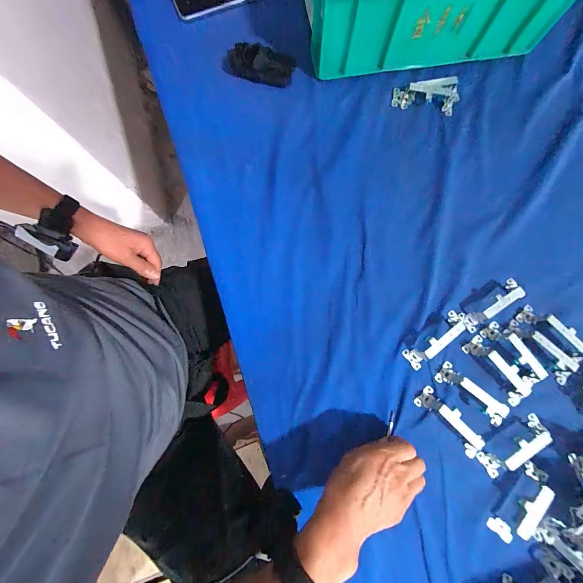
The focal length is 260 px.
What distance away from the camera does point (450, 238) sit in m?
0.433

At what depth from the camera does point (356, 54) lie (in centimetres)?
43.9

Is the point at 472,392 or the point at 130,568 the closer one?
the point at 472,392

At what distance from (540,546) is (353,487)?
294 mm

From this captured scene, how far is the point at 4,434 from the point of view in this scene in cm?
15.6

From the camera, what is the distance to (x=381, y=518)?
0.292 metres

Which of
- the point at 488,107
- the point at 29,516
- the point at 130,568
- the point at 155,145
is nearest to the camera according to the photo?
the point at 29,516

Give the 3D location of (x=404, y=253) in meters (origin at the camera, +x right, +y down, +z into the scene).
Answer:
(0.185, -0.063, 0.429)

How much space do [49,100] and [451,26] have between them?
3.838 ft

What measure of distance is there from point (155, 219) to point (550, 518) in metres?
1.360

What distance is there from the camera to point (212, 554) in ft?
1.149

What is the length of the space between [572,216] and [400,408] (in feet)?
1.457

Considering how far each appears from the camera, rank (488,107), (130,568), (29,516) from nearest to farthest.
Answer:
(29,516), (488,107), (130,568)

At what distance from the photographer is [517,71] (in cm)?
48.2

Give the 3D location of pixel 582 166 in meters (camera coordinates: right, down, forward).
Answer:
(0.514, -0.222, 0.463)

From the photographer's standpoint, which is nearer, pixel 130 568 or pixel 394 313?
pixel 394 313

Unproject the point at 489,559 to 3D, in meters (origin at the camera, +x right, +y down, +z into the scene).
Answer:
(0.267, 0.362, 0.354)

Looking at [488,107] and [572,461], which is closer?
[572,461]

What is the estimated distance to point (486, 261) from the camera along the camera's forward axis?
0.428 metres

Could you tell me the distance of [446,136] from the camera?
46.8 centimetres

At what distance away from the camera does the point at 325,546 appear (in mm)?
266

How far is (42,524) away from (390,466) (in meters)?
0.314

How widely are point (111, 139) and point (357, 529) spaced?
1315mm
